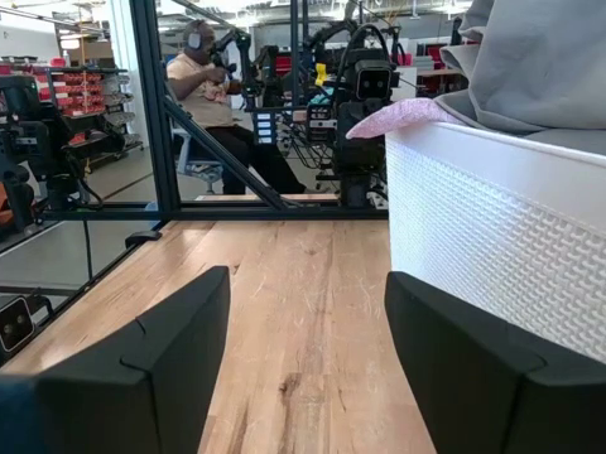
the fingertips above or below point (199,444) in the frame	Above.
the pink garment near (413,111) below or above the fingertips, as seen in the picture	Above.
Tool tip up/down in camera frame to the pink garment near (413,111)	Up.
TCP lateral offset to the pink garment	8.2 cm to the right.
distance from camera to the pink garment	25.7 cm.
